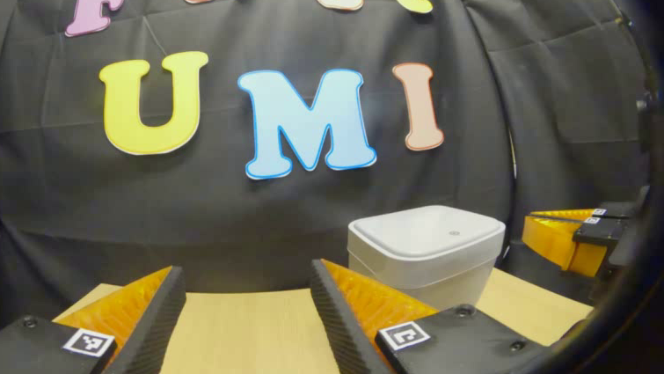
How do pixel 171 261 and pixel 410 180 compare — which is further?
pixel 410 180

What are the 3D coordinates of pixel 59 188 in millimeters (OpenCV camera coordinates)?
(-851, 51, 588)

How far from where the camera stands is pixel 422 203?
1003mm

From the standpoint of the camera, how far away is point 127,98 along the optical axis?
0.621 m

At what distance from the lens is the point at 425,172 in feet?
3.272

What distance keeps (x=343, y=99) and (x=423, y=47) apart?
0.479 meters

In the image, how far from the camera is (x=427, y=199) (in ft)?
3.322

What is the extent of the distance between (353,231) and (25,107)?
1120 mm

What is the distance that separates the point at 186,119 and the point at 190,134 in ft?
0.173

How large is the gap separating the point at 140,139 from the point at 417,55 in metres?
1.042

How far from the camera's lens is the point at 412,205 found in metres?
0.979

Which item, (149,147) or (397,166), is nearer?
(149,147)

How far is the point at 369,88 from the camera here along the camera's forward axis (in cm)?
89.0

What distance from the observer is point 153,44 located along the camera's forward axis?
0.646 m

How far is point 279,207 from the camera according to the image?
2.668 feet

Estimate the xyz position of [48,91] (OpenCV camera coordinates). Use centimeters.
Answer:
(-92.1, -33.6, 52.2)

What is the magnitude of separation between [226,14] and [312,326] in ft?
3.475

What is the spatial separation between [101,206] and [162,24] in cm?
72.6

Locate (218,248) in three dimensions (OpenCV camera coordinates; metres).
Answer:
(-0.319, 0.216, 0.765)

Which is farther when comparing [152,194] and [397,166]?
[397,166]

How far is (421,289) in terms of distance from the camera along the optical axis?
365 mm
